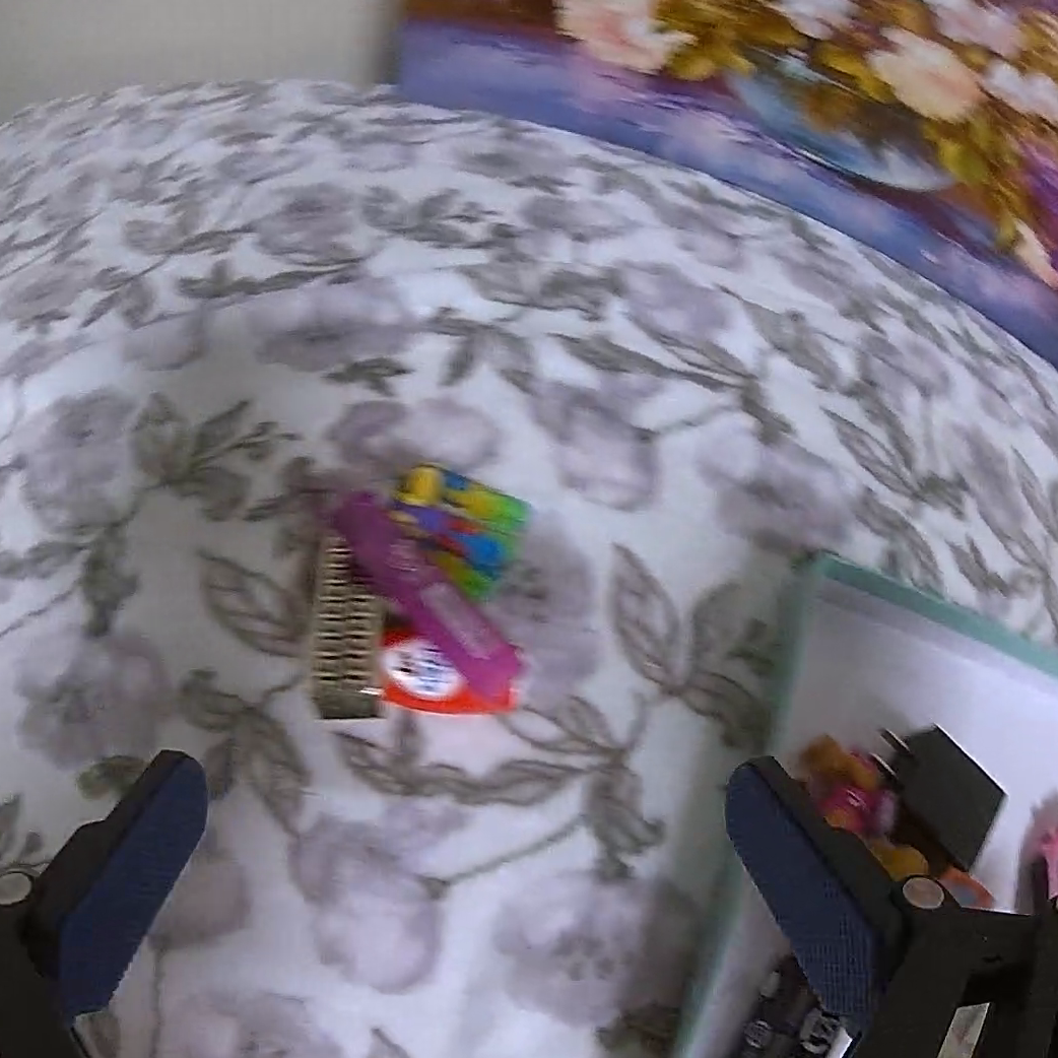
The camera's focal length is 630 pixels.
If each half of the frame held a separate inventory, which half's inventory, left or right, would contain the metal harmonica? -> left
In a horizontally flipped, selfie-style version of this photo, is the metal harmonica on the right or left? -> right
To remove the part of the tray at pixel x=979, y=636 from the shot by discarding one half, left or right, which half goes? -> right
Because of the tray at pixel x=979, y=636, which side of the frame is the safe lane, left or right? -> left
